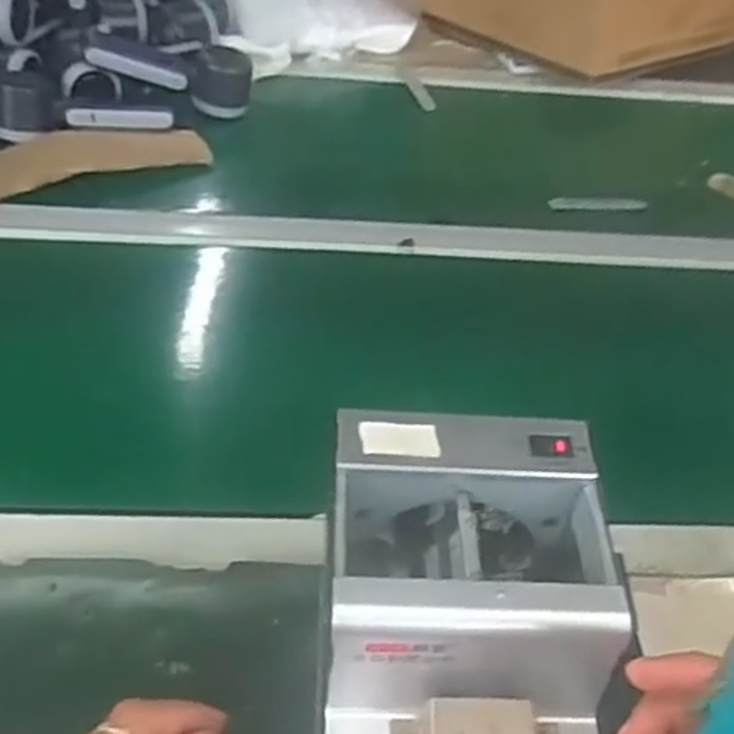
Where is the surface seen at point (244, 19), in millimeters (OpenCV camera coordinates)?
(-144, -407, 1145)

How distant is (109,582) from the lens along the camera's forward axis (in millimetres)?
516

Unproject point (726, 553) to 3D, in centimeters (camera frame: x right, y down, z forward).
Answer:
(22.8, 11.9, 56.4)

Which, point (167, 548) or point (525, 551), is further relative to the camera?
point (167, 548)

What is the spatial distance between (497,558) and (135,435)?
783 mm

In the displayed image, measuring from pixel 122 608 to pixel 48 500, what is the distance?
623 mm

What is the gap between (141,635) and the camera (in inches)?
19.61

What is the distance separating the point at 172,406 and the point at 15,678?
0.697 meters

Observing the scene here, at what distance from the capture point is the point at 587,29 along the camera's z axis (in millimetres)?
1084

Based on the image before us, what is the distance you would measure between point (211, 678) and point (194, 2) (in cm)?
82.3

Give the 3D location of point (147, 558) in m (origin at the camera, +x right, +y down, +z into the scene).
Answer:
(-0.127, 0.113, 0.524)

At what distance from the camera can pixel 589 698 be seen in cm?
39.3

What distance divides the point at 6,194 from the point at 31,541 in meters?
0.433

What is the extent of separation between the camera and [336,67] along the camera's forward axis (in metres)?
1.099

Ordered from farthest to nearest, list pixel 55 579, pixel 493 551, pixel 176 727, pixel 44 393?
pixel 44 393 > pixel 55 579 > pixel 493 551 > pixel 176 727

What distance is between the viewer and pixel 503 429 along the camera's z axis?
1.422 feet

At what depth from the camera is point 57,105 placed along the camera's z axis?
0.934 meters

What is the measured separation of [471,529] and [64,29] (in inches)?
32.42

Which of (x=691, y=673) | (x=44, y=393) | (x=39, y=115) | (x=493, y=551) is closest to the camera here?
(x=691, y=673)

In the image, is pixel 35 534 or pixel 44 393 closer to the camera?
pixel 35 534

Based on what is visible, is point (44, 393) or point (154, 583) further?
point (44, 393)

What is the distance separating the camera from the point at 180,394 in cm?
117.4

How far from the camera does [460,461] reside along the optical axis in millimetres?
418
